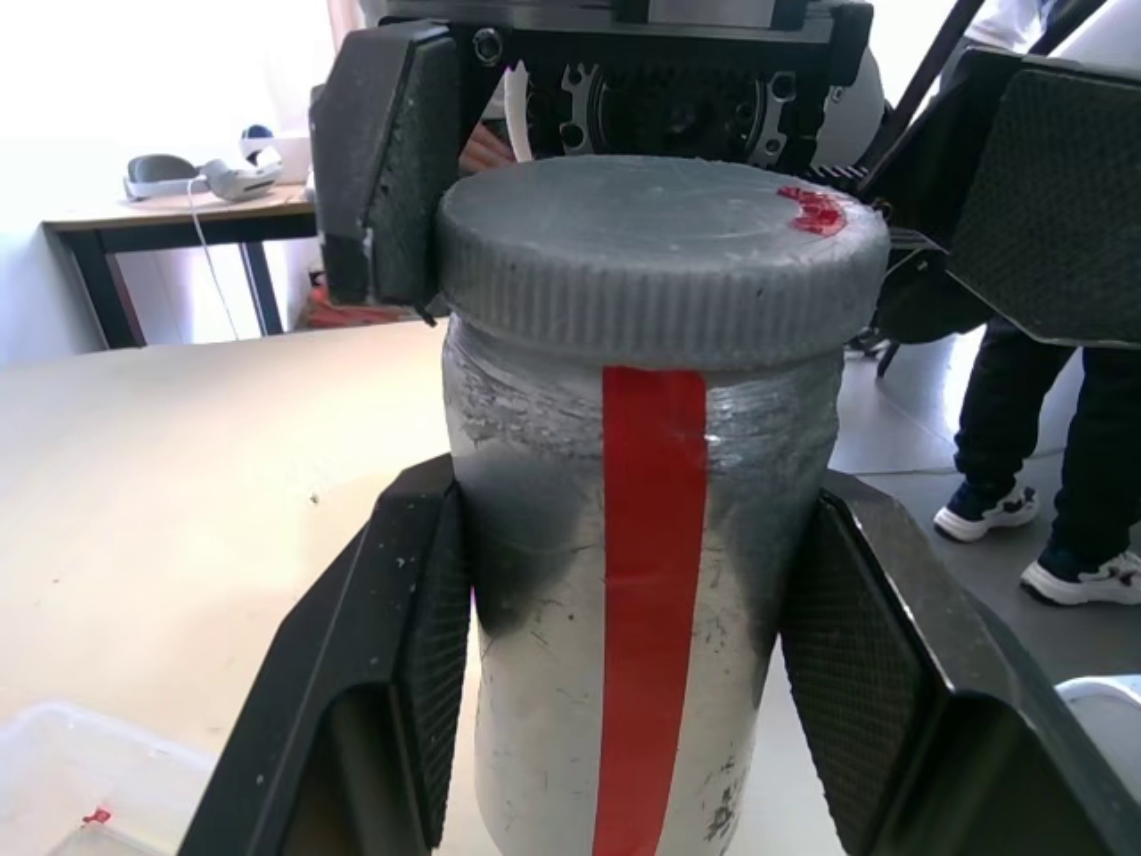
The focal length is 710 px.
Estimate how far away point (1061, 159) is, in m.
0.075
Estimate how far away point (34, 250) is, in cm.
109.5
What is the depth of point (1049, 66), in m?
0.077
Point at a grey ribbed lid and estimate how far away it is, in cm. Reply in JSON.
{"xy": [660, 263], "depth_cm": 6.0}
